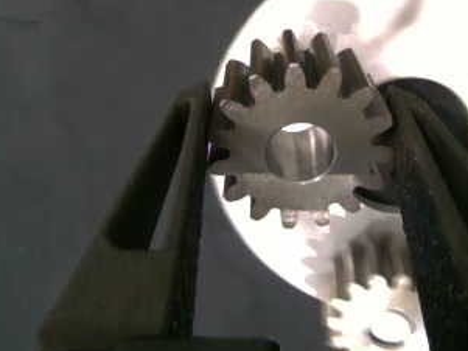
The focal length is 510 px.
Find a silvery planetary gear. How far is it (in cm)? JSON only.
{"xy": [302, 115], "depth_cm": 10.8}
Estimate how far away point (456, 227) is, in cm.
8.2
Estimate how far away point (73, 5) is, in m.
0.183
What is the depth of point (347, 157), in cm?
11.3
